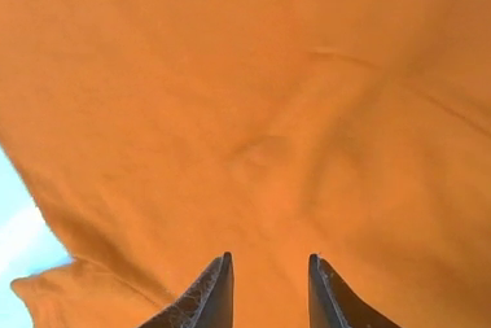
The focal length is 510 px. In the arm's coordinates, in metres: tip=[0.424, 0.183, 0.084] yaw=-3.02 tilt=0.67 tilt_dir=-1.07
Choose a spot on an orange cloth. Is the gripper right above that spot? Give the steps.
Orange cloth: pixel (426, 88)
Going straight down, the gripper lands at: (317, 209)
Offset right in the picture ≈ 0.041 m
Offset up in the picture ≈ 0.050 m
Picture right, in the arm's axes = (cos(yaw), sin(yaw)) = (cos(-3.02), sin(-3.02)) = (-0.993, -0.121)
Picture up, in the arm's axes = (-sin(yaw), cos(yaw)) = (0.121, -0.993)
Move = offset right · picture right + offset up · picture up = 0.041 · (-0.993, -0.121) + 0.050 · (0.121, -0.993) = (-0.035, -0.055) m
New position = tip + move = (0.424, 0.183) + (-0.035, -0.055) = (0.389, 0.128) m
Distance to move = √((-0.035)² + (-0.055)²) = 0.065 m
Lined up (within 0.02 m)? 0.065 ≥ 0.02, so no
